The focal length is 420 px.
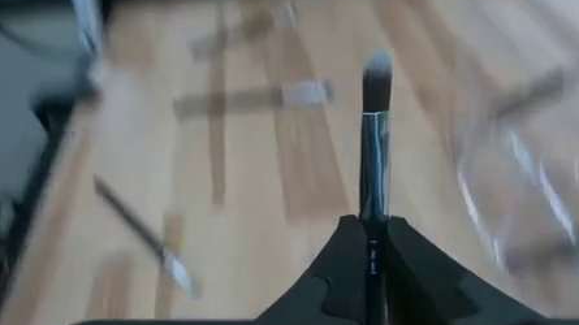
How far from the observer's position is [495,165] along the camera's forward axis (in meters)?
0.313

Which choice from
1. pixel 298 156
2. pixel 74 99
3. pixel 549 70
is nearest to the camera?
pixel 298 156

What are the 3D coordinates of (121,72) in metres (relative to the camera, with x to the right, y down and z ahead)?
(-0.176, -0.096, 0.467)

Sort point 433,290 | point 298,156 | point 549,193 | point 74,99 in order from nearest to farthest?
point 433,290
point 549,193
point 298,156
point 74,99

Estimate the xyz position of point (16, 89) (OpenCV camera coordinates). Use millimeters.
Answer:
(-285, -77, 472)

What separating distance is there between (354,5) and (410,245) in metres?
0.480

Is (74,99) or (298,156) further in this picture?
(74,99)

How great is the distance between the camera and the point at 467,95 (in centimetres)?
37.4

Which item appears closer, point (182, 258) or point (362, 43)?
point (182, 258)

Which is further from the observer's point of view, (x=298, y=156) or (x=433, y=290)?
(x=298, y=156)

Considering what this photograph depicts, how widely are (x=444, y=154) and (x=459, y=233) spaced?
0.249ft

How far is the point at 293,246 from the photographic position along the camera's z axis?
0.289 metres

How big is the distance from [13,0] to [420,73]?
0.530 meters

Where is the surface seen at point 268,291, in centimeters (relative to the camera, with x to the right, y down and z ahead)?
(-1.2, 8.1, 26.8)

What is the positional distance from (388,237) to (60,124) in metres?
0.403

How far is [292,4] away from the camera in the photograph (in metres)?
0.533

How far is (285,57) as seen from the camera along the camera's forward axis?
17.73 inches

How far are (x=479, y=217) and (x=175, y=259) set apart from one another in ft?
0.693

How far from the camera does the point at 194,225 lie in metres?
0.313

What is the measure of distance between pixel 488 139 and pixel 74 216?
0.329 m

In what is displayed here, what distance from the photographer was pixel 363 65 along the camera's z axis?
425mm

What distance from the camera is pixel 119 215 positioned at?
328 millimetres

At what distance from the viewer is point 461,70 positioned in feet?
1.317
